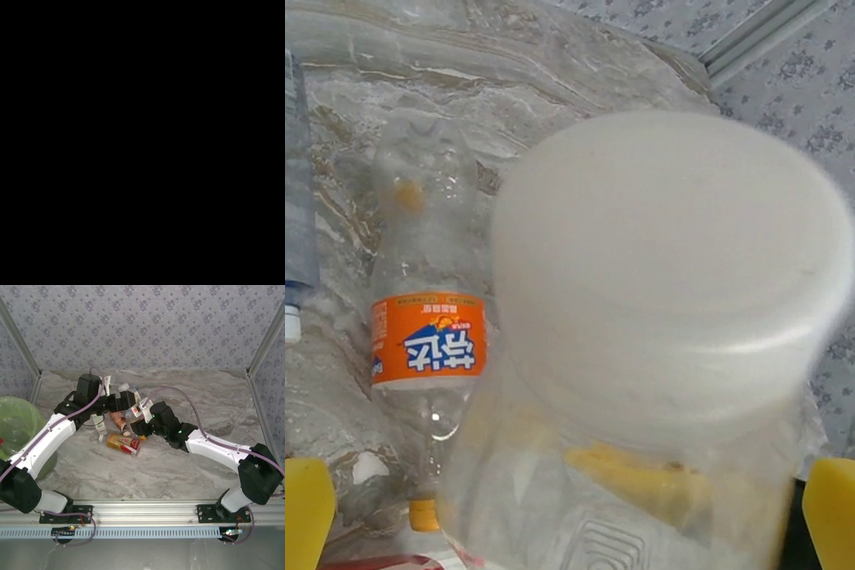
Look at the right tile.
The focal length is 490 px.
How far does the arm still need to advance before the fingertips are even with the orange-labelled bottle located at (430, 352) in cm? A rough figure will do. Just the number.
17
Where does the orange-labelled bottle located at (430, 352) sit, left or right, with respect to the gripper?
left
